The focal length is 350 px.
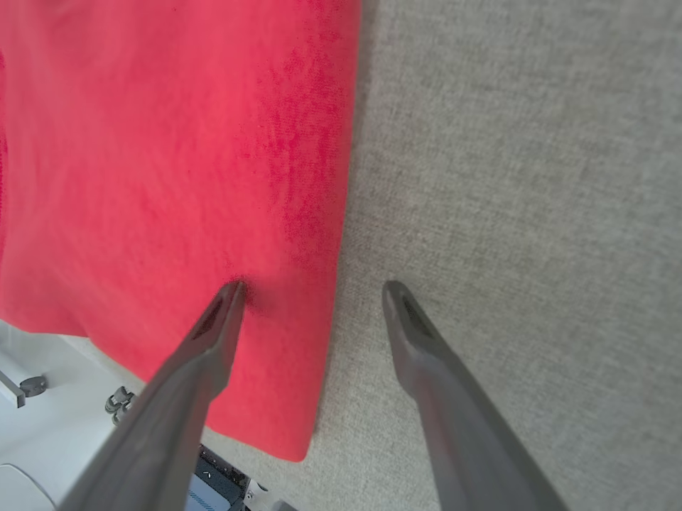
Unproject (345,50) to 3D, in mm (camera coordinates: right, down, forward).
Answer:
(1, -49, 84)

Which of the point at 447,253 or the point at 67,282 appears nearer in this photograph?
the point at 447,253

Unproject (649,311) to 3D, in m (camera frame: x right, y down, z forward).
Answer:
(0.065, 0.012, 0.075)

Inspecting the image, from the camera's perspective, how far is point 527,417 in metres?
0.09

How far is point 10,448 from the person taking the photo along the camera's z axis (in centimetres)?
95.3

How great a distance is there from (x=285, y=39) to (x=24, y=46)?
0.374ft

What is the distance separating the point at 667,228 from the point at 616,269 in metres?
0.01

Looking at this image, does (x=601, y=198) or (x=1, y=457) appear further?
(x=1, y=457)

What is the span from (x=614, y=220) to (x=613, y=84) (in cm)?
2.7

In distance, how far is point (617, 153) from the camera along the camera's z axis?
71mm

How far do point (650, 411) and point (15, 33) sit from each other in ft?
0.76

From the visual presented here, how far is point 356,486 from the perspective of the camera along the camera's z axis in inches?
5.01

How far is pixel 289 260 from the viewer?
0.315ft

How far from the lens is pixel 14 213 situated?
14.6cm

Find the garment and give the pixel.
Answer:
(153, 177)

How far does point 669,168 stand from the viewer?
0.222ft

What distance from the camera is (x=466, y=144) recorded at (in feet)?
0.27

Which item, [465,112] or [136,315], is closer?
[465,112]
